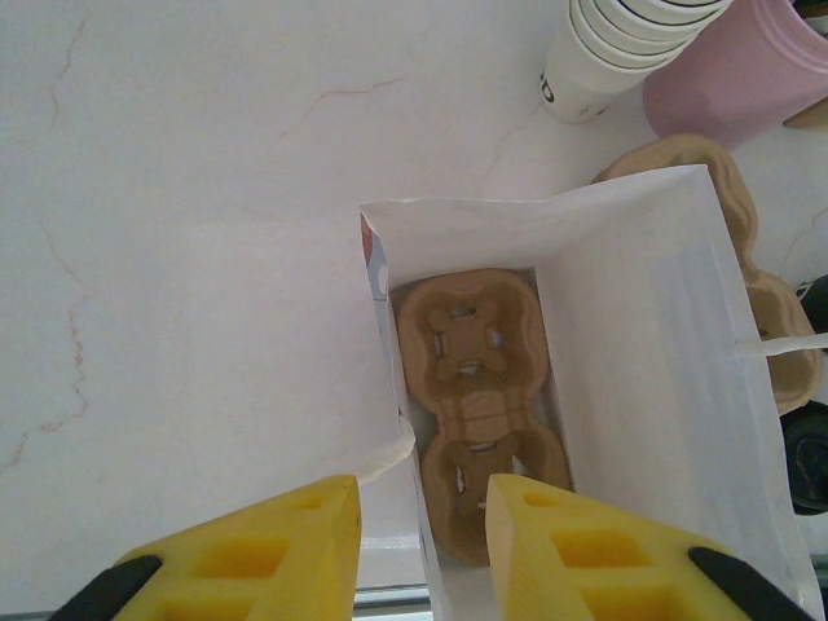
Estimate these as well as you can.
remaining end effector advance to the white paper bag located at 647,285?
133 mm
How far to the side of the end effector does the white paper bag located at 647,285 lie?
98 mm to the right
